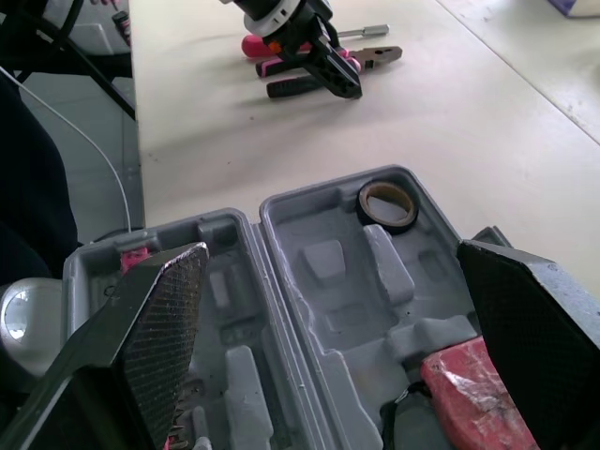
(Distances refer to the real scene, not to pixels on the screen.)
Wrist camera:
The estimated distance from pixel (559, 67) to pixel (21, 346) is 53.7 centimetres.
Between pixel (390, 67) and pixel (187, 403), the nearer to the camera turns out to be pixel (187, 403).
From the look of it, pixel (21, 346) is 22.7 centimetres from the camera.
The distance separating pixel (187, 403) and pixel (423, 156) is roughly 25.1 centimetres.
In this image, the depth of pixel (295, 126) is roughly 33.6 centimetres.
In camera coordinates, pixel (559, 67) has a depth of 38.8 centimetres.
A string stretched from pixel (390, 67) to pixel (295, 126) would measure 13.2 centimetres.
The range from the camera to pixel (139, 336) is 6.1 centimetres.
